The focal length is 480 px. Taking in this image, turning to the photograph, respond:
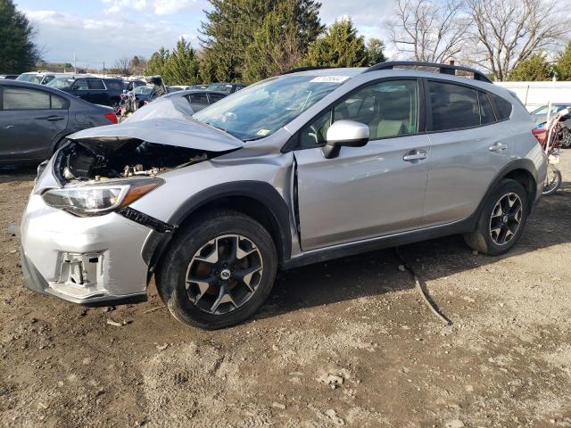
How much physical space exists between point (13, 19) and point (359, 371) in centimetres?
5329

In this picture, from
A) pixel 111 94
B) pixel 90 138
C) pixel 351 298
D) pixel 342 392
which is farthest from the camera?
pixel 111 94

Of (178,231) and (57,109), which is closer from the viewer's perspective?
(178,231)

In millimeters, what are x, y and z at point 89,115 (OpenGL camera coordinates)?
(-3321, 1672, -8180)

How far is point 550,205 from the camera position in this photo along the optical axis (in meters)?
6.98

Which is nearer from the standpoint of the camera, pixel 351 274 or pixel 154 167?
pixel 154 167

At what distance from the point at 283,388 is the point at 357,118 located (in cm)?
204

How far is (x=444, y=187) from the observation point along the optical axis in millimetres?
4055

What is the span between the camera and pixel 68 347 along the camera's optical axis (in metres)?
2.96

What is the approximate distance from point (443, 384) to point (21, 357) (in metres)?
2.46

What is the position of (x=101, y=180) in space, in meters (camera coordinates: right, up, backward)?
(-1.11, 0.20, -2.92)

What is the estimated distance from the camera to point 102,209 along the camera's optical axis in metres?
2.72

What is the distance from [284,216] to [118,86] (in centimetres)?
2050

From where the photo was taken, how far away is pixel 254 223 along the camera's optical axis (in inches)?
124

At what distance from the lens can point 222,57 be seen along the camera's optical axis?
1594 inches

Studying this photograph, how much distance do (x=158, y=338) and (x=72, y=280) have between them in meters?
0.66

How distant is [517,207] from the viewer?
476cm

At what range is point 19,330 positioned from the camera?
3121mm

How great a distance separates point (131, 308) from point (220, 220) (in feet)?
3.42

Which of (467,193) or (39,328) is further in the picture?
(467,193)

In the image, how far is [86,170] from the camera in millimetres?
3311

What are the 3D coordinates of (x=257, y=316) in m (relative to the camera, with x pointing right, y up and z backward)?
(-0.20, -0.73, -3.40)

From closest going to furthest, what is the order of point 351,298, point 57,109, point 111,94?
point 351,298 → point 57,109 → point 111,94
